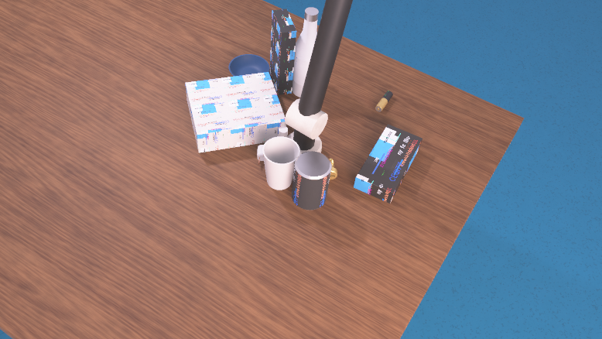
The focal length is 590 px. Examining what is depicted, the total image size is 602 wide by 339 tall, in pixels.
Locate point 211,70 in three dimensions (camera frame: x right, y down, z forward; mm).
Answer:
(-225, -251, 1485)

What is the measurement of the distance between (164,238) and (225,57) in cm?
56.2

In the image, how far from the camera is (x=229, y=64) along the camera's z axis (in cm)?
146.3

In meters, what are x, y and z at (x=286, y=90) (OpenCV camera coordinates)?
(-0.035, -0.192, 1.440)

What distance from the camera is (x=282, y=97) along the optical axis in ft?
4.73

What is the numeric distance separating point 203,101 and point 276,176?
10.37 inches

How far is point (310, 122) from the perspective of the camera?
1.21 meters

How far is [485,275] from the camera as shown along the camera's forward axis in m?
2.15

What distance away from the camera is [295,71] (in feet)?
4.58

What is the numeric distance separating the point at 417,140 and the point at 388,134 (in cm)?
6.6

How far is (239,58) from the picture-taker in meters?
1.49

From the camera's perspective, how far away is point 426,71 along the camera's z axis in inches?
112.51

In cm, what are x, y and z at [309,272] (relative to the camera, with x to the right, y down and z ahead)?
(1.6, 19.9, 113.3)

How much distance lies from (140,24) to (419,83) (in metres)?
0.76

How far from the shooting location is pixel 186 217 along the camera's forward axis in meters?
1.20

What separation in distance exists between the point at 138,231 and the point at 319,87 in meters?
0.46

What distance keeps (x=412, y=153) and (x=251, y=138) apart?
0.36m

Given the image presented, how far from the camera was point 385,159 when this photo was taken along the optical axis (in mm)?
1284
